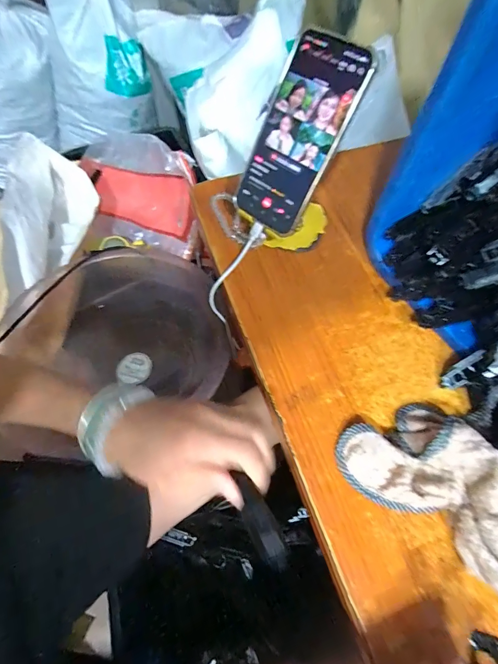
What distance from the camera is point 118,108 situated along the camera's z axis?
918 mm

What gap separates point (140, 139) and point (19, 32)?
0.480 meters

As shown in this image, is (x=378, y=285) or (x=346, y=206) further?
(x=346, y=206)

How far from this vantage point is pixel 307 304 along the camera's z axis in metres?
0.368

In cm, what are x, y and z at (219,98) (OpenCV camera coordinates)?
(-6.1, -48.6, 70.9)

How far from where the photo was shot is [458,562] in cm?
26.6

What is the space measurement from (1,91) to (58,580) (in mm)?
1084

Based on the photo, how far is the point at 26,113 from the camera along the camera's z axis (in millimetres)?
927

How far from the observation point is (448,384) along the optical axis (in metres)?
0.325

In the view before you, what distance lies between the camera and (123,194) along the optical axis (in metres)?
0.829

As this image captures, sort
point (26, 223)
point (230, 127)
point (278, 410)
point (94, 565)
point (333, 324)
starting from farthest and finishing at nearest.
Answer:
1. point (230, 127)
2. point (26, 223)
3. point (94, 565)
4. point (333, 324)
5. point (278, 410)

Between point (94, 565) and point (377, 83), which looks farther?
point (377, 83)

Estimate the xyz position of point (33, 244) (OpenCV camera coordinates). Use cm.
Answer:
(-41.2, -16.7, 64.9)

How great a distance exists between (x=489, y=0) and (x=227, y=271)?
0.275m

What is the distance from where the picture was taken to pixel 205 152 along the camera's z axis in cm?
50.7

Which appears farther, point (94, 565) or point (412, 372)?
point (94, 565)

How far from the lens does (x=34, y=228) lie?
657mm

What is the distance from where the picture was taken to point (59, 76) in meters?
0.851

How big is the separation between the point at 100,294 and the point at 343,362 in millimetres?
559

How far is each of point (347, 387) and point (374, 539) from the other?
0.413 feet

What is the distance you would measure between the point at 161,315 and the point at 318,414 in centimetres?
42.8

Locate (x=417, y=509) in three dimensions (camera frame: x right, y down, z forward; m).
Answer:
(0.133, 0.139, 0.268)

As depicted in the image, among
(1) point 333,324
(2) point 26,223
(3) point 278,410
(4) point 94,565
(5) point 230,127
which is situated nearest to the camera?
(3) point 278,410
